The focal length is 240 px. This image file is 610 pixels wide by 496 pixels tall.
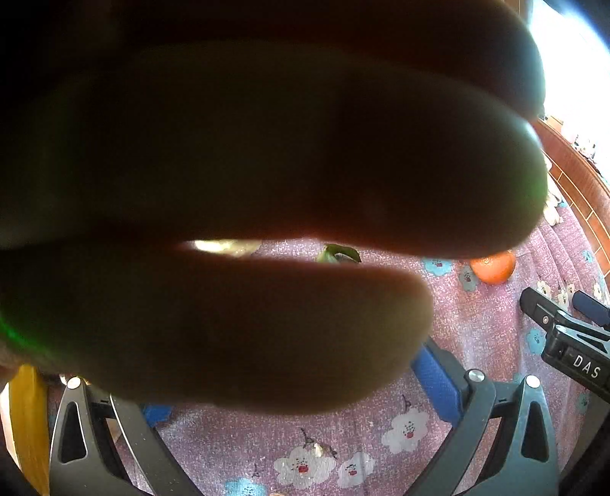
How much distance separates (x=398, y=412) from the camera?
85 millimetres

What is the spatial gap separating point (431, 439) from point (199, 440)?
0.359ft

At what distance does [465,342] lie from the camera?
0.103m

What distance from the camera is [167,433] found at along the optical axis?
75 mm

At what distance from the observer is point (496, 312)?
0.366ft

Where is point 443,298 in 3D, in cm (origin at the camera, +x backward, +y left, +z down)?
(-11.9, -8.3, 2.5)

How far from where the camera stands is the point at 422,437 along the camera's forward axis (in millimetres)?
75

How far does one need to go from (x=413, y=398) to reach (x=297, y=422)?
5.6cm

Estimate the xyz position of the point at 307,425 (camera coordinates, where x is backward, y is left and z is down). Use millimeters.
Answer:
(-84, -2, 74)

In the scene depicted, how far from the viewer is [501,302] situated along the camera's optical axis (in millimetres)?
115

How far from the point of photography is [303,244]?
0.143 meters

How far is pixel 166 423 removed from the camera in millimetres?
78

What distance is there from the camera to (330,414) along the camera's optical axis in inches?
3.42

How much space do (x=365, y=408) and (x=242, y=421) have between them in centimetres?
5.6

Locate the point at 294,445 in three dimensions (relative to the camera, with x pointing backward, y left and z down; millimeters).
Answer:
(-78, 4, 83)

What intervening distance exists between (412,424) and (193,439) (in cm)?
10.3
